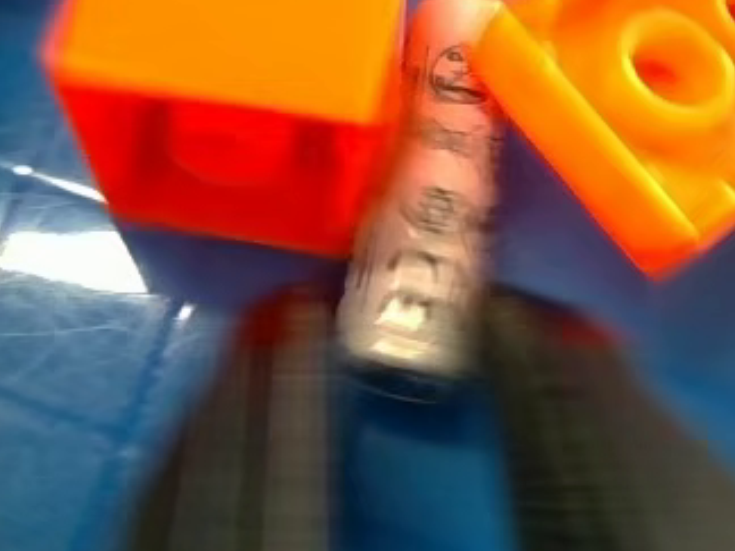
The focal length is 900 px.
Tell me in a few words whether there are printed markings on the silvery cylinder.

Yes, it has dark markings.

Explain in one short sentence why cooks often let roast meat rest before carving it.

Resting helps the meat keep its juices when it is cut.

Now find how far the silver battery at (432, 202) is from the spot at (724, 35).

1.5 inches.

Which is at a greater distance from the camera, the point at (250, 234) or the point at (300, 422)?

The point at (250, 234).

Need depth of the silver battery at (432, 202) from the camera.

4.1 inches.

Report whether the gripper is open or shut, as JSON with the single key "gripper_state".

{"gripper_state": "open"}

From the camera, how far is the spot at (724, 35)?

4.1 inches.

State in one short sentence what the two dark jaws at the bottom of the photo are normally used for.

They are used to grip and pick up objects.

